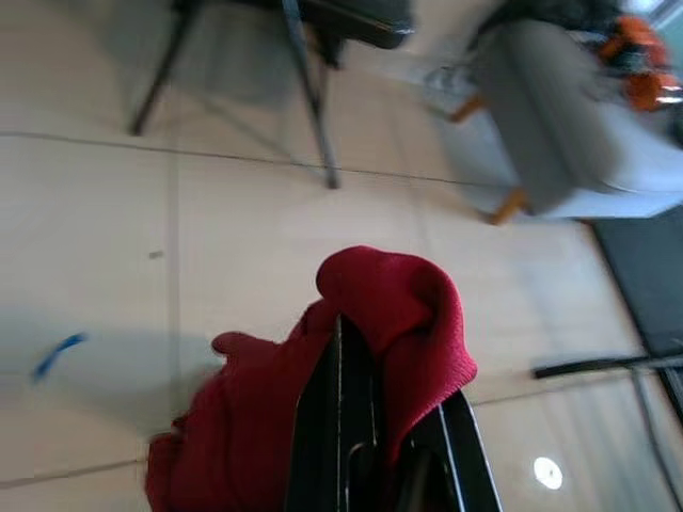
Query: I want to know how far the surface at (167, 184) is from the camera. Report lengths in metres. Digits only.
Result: 0.844
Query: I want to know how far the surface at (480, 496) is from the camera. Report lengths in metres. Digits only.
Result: 0.062
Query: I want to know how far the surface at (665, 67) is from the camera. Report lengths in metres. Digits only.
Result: 1.003
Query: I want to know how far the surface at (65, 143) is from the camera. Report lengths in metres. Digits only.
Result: 0.816
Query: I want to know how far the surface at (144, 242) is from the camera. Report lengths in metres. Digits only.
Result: 0.797
